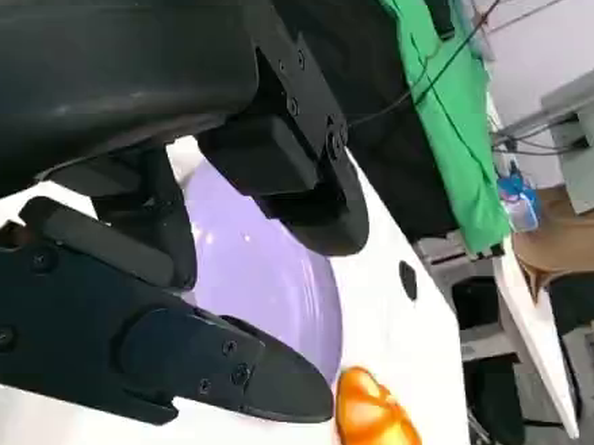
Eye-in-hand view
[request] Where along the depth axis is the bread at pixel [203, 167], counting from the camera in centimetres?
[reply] Not in frame.
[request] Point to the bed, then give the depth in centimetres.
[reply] Not in the image.
